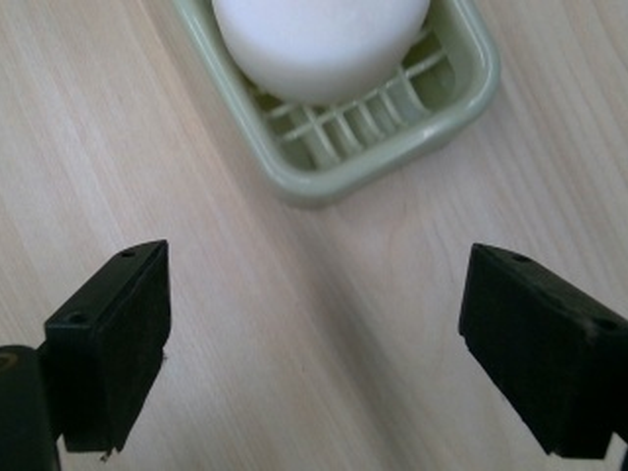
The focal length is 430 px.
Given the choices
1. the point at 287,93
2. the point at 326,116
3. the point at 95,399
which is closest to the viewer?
the point at 95,399

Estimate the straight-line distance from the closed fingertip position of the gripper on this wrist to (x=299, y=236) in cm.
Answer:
5.7

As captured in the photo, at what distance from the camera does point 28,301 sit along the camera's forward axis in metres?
0.17

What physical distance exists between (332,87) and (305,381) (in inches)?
4.37

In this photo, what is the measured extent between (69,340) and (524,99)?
175 mm

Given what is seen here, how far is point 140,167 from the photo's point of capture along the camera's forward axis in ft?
0.55

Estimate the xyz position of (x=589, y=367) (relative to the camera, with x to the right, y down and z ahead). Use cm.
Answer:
(4.1, 2.0, 6.7)

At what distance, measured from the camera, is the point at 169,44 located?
16.7 cm

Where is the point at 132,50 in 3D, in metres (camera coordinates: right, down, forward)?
(-0.074, -0.076, 0.166)

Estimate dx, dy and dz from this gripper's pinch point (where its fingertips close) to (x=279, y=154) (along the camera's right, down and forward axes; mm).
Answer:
(-9, -33, 24)

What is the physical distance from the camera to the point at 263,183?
0.17m

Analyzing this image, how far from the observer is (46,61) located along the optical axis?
166 millimetres

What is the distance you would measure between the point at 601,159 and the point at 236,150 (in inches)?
5.51

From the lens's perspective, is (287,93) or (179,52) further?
(179,52)

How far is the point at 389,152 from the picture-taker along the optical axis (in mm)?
138

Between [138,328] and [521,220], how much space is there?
0.15 meters

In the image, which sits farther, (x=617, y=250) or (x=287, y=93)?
(x=617, y=250)

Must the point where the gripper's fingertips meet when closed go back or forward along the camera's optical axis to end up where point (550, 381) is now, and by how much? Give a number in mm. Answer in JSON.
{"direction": "back", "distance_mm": 39}

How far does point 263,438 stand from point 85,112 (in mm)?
151

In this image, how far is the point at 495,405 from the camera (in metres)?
0.17

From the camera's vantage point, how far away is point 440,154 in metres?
0.17

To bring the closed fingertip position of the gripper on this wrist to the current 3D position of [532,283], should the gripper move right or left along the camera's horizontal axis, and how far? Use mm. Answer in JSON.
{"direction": "right", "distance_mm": 41}

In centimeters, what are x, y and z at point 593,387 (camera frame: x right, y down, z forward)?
(4.2, 2.3, 6.8)

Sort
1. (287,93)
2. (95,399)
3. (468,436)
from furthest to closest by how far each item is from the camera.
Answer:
1. (468,436)
2. (287,93)
3. (95,399)

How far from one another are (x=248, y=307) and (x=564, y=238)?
0.12 meters

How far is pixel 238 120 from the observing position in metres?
0.14

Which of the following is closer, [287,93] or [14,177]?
[287,93]
